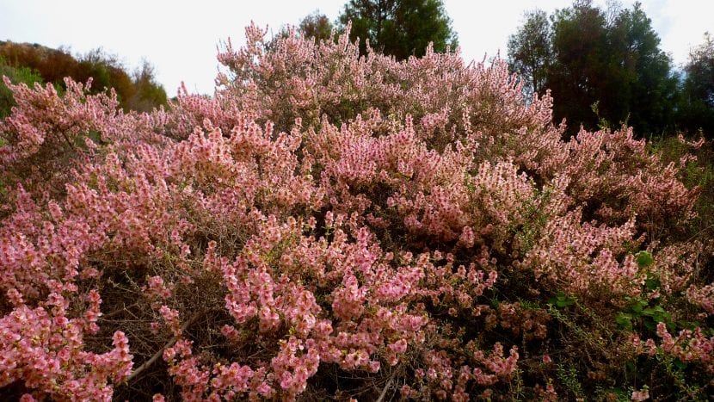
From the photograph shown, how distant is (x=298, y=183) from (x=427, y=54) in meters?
4.55

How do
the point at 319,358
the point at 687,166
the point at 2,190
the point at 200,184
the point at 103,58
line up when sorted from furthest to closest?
the point at 103,58 → the point at 687,166 → the point at 2,190 → the point at 200,184 → the point at 319,358

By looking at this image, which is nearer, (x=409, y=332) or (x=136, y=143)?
(x=409, y=332)

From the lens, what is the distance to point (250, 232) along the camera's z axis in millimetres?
2520

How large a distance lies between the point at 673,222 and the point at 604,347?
2.45m

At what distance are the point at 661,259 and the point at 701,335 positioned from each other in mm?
894

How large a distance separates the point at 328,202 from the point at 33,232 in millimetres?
2009

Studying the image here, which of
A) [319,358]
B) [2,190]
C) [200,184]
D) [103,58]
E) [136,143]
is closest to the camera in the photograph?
[319,358]

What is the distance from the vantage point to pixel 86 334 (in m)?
1.86

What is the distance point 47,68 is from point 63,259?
16.5m

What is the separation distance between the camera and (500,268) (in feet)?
9.16

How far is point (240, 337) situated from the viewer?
1.85 metres

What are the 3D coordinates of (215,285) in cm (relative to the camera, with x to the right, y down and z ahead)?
(-77, 46, 211)

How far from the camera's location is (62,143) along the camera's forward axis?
4.14m

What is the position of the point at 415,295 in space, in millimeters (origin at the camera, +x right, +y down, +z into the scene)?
(352, 574, 2357)

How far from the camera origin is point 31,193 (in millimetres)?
3482

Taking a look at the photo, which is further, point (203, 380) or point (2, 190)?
point (2, 190)

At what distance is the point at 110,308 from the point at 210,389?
2.92ft

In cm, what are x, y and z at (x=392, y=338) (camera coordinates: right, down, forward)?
(16, 62, 175)

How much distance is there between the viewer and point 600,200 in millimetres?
4207

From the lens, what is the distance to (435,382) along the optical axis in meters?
2.16

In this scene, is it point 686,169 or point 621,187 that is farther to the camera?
point 686,169

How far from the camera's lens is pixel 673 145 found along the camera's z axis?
7246 millimetres
